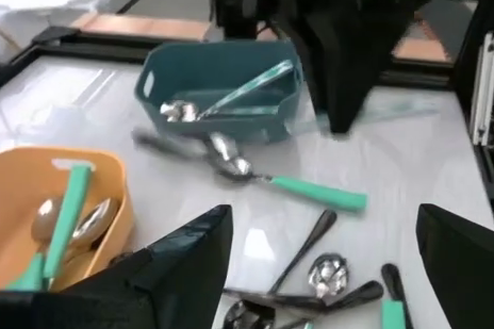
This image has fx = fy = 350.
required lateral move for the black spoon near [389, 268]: Right
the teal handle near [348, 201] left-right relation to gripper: Right
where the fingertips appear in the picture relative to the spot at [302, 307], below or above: Above
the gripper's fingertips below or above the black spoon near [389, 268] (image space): Above
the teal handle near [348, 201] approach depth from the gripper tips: 25cm
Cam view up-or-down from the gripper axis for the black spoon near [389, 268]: Down
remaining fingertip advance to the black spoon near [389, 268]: 18cm
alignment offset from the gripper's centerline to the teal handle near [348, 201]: 5cm right, 12cm down
